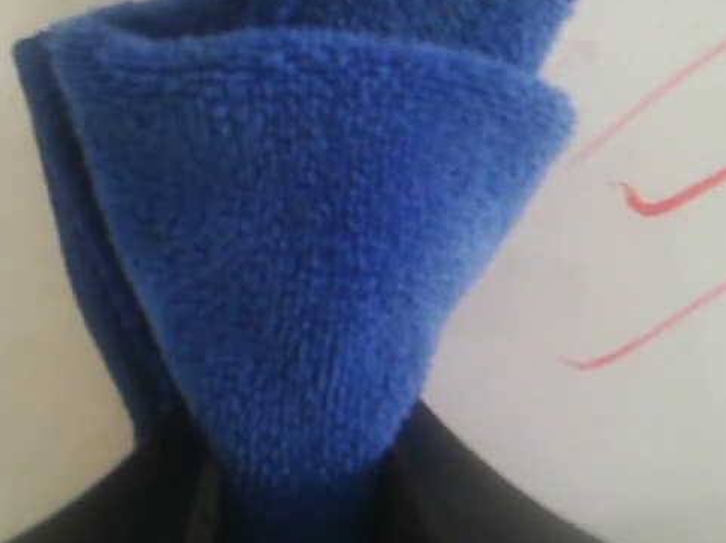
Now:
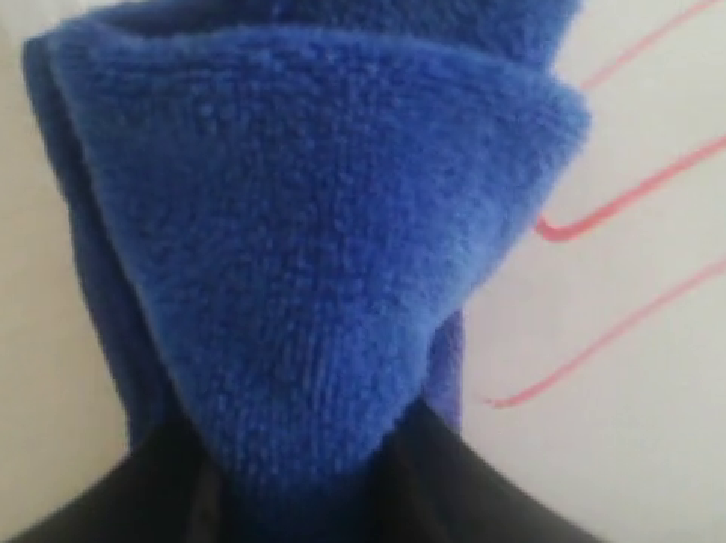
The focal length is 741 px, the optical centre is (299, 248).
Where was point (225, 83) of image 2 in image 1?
moved
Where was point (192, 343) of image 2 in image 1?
moved
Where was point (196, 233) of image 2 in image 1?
moved
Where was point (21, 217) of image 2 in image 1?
hidden
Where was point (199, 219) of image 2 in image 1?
moved
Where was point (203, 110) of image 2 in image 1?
moved
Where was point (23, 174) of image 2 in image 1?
hidden
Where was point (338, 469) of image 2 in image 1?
on the gripper
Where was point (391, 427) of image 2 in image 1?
on the gripper
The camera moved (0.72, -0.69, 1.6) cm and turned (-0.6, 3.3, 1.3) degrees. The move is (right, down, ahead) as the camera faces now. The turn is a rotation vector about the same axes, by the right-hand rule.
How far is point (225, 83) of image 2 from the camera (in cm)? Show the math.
Match in image 1: it moved, so can't triangulate
Depth by eye ≈ 7.9 cm
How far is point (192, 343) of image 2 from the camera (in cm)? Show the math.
Match in image 1: it moved, so can't triangulate
Depth by eye ≈ 9.1 cm
